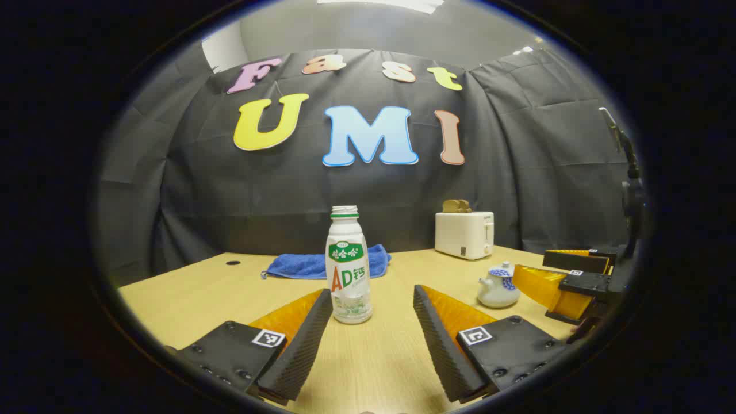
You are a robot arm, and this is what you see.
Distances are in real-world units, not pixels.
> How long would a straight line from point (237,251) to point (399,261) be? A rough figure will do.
0.66m
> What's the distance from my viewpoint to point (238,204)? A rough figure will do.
0.60m
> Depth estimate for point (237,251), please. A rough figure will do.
0.61m
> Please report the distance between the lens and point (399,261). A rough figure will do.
0.57m
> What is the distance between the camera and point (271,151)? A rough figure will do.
0.61m
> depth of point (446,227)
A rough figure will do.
0.60m
